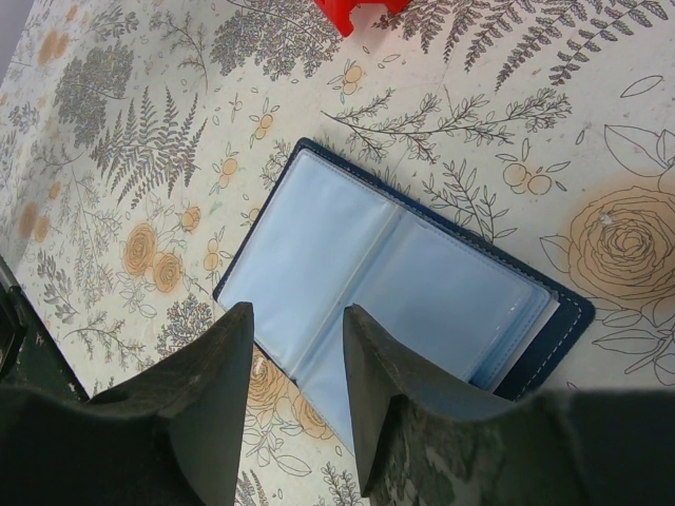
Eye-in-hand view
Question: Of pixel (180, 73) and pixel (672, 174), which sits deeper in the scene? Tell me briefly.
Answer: Pixel (180, 73) sits farther back.

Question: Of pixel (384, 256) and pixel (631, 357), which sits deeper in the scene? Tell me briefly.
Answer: Pixel (384, 256) sits farther back.

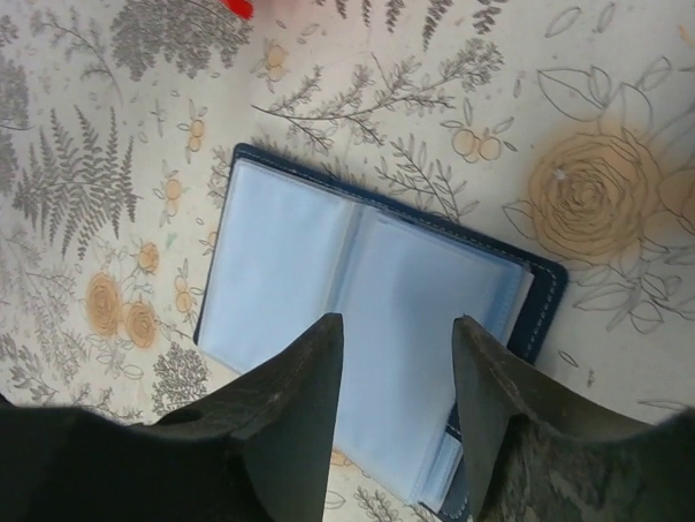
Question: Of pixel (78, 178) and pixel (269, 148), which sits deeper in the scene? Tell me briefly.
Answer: Pixel (78, 178) sits farther back.

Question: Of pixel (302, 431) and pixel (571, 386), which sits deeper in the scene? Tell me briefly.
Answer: Pixel (571, 386) sits farther back.

